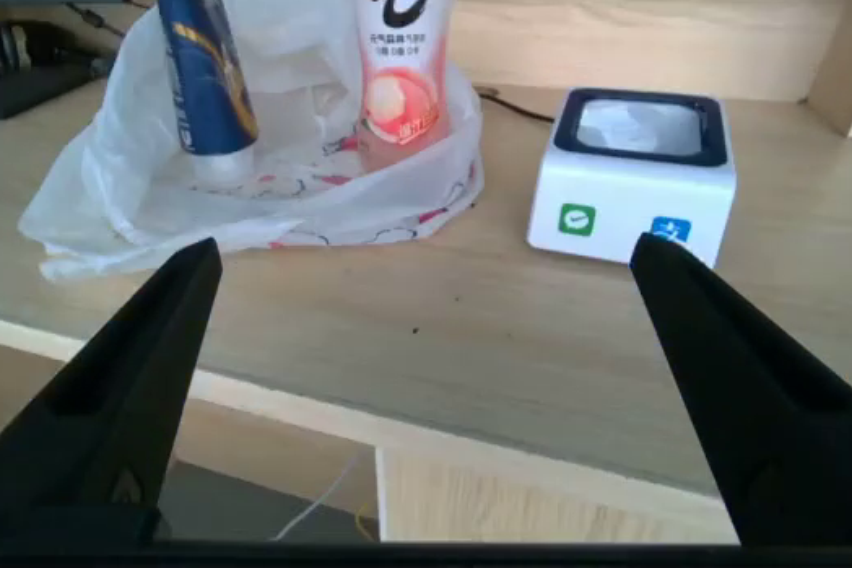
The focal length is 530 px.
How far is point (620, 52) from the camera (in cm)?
56.1
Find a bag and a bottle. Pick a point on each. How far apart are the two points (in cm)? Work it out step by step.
Bag: at (124, 207), depth: about 29.7 cm
Bottle: at (402, 7), depth: about 31.5 cm
Difference across the image: about 19.8 cm
Depth difference = 31.5 - 29.7 = 1.8 cm
Distance = sqrt(difference across the image^2 + depth difference^2) = sqrt(19.8^2 + 1.8^2) = 19.9 cm
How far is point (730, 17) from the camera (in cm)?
51.7
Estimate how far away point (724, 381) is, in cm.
9.0
